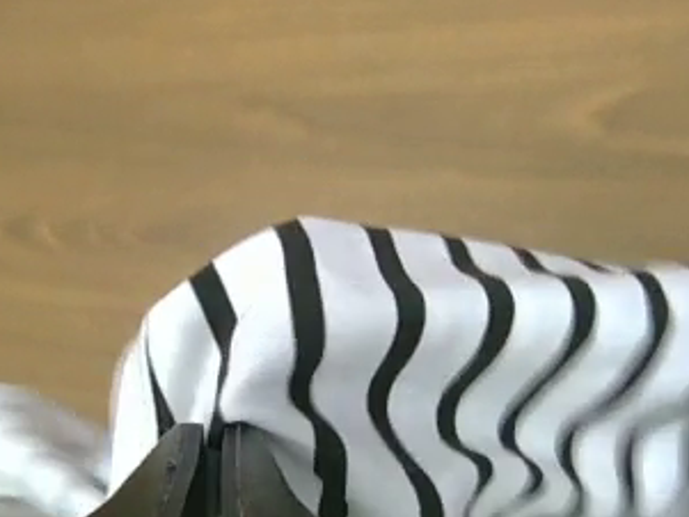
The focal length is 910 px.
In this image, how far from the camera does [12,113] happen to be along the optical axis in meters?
0.545

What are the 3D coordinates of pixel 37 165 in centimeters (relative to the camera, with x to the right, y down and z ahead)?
(-18.5, -5.6, 53.3)

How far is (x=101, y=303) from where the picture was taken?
505mm

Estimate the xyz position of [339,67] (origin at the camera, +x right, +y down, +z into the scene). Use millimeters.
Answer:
(-4, -99, 486)

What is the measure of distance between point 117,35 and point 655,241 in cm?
31.7

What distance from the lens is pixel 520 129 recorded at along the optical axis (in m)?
0.453

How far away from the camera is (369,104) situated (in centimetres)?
47.8

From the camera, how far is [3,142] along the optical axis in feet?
1.783

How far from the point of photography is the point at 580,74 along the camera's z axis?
449 mm

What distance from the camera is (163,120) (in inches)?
20.17

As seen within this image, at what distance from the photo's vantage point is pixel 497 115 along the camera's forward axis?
0.457 m

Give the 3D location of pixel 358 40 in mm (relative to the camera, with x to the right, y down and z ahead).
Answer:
(6, -113, 485)

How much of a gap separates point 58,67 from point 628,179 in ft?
1.082

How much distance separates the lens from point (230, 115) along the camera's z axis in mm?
500

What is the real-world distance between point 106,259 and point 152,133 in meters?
0.076

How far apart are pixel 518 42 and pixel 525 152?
0.181ft
